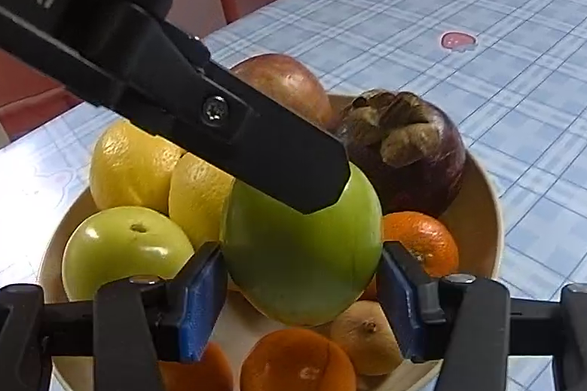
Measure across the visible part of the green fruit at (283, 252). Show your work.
Physical span ≈ 3.7 cm
Edges: (226, 260), (381, 239)
Apparent span = √((381 − 226)² + (260 − 239)²) = 156 px
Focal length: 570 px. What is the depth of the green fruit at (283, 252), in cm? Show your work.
Depth = focal length × physical span ÷ apparent span = 570 × 3.7 ÷ 156 = 13.5 cm
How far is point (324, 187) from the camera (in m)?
0.125
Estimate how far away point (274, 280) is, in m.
0.127
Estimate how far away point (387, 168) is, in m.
0.207
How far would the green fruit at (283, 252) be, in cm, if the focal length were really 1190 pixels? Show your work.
Depth = focal length × physical span ÷ apparent span = 1190 × 3.7 ÷ 156 = 28.2 cm
